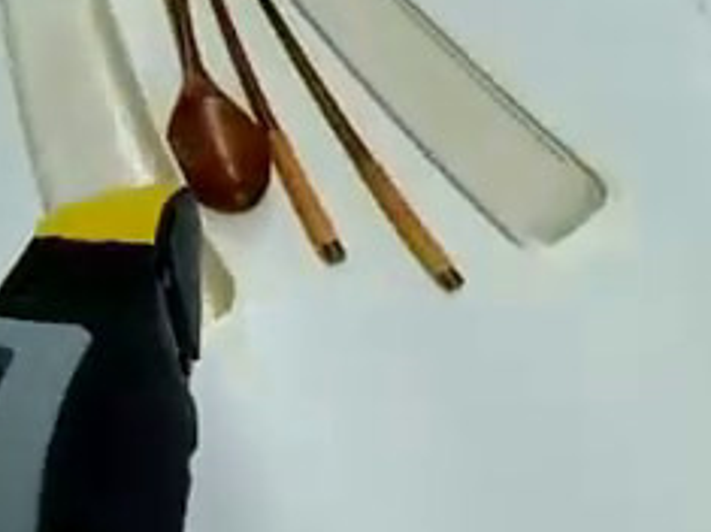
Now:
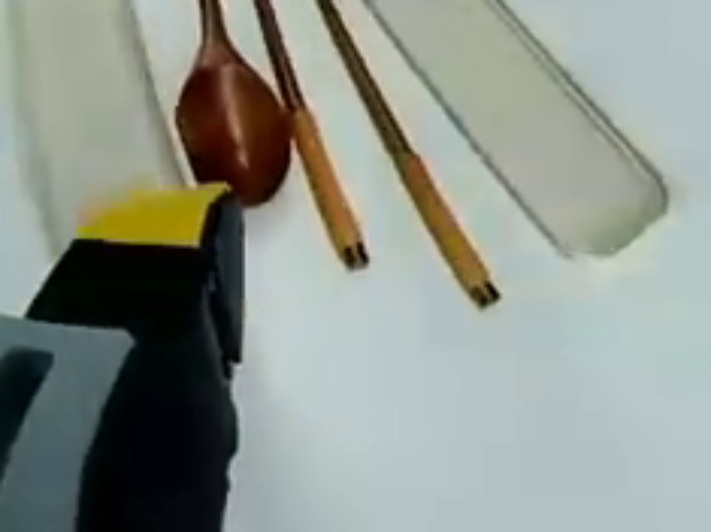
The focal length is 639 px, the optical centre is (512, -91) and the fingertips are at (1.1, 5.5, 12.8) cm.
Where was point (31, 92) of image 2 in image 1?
[33, 124]
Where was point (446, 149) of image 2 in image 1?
[405, 160]
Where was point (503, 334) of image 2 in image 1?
[467, 316]
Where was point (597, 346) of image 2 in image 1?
[554, 323]
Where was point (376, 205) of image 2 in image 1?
[347, 209]
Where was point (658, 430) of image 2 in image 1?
[619, 398]
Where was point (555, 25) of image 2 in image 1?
[496, 53]
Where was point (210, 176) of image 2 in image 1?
[201, 187]
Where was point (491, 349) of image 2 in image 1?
[459, 328]
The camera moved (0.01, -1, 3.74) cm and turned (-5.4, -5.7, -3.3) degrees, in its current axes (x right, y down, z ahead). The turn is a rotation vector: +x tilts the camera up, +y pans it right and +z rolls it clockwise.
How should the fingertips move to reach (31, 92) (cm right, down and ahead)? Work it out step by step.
In image 1: (33, 124)
Lens distortion: too large to triangulate
Depth ≈ 17.4 cm
Right of the camera ≈ -17.3 cm
Down from the camera ≈ 6.6 cm
From the fingertips = (right, down, depth) - fingertips = (-17.3, 6.6, 17.4) - (1.1, 5.5, 12.8) = (-18.4, 1.1, 4.6) cm
Is that point where the fingertips would close? no
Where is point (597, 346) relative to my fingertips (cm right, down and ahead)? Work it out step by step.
In image 1: (554, 323)
Lens distortion: too large to triangulate
Depth ≈ 17.5 cm
Right of the camera ≈ 2.8 cm
Down from the camera ≈ 14.6 cm
From the fingertips = (right, down, depth) - fingertips = (2.8, 14.6, 17.5) - (1.1, 5.5, 12.8) = (1.7, 9.1, 4.7) cm
Is that point where the fingertips would close? no
